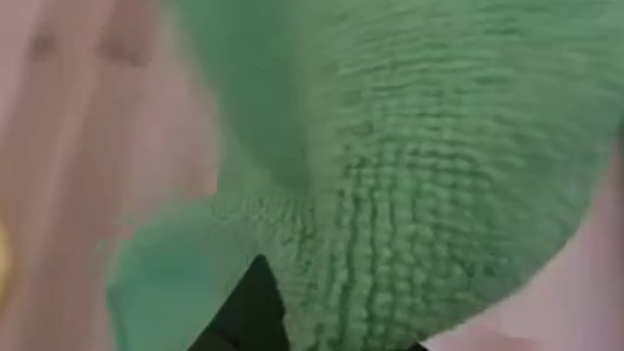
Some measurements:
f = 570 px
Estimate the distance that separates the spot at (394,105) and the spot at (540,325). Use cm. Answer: Going straight from the spot at (394,105) to the spot at (540,325) covers 29.8 cm.
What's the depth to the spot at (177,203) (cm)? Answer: From the viewpoint of this photo, the spot at (177,203) is 33.0 cm away.
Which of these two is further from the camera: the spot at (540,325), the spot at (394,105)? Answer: Comparing the spot at (394,105) and the spot at (540,325), the more distant object is the spot at (540,325).
